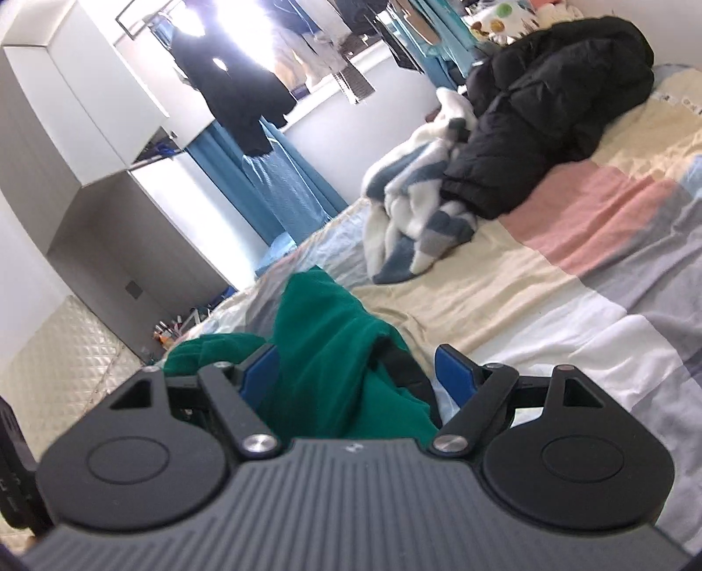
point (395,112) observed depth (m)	2.063
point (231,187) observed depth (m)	2.087
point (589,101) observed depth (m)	0.362
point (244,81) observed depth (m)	1.123
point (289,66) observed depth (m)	1.350
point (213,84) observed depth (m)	1.143
